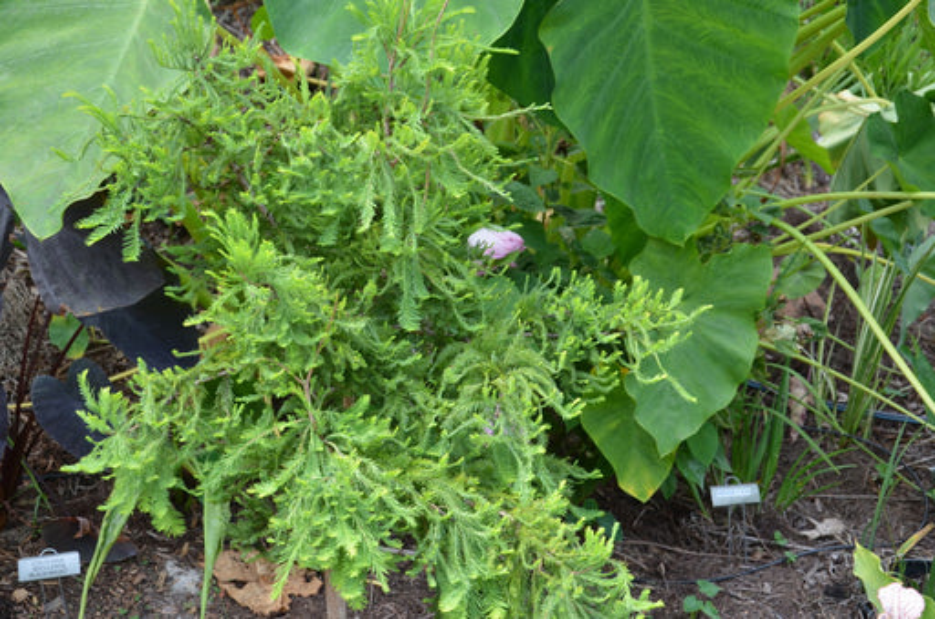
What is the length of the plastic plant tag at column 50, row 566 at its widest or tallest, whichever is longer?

0.08 m

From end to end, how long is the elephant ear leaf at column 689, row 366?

0.40 m

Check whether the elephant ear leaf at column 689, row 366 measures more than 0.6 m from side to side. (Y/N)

N

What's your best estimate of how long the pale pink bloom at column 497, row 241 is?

0.08 m

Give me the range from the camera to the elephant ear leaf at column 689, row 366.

1.88 m

